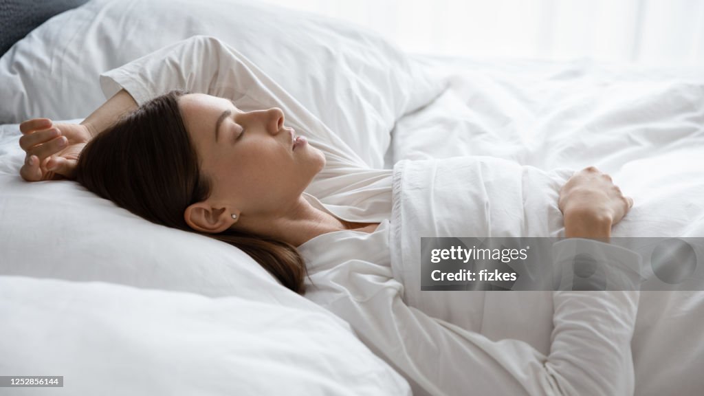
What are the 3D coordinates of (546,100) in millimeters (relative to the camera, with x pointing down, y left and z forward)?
(-254, -505, 1602)

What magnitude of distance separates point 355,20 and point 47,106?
1468 mm

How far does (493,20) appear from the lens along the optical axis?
2.48 metres

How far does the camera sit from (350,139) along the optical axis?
4.56 feet

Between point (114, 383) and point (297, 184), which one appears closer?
point (114, 383)

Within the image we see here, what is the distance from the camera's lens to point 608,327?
0.85m

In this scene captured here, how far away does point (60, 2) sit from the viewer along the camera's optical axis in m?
1.56

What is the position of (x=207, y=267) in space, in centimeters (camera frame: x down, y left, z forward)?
(9, 20, 84)

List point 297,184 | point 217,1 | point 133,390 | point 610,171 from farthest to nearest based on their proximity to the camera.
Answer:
point 217,1, point 610,171, point 297,184, point 133,390

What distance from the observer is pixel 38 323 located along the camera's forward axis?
0.59 meters

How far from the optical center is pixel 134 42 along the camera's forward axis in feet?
4.69

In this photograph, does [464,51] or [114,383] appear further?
[464,51]

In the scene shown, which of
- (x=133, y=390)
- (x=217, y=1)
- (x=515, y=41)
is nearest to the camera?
(x=133, y=390)

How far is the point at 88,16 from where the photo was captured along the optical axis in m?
1.51

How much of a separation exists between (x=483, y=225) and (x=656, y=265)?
0.26 meters

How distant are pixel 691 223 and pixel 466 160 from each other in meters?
0.37

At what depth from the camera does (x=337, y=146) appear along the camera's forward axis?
50.8 inches

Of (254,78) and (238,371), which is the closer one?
(238,371)

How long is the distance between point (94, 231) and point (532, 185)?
0.70m

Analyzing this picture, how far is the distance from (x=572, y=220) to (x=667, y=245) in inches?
5.8

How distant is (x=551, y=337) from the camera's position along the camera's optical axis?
906mm

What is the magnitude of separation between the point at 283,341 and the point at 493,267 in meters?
0.40

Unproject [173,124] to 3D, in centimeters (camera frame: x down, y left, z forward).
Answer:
(-12, 29, 99)
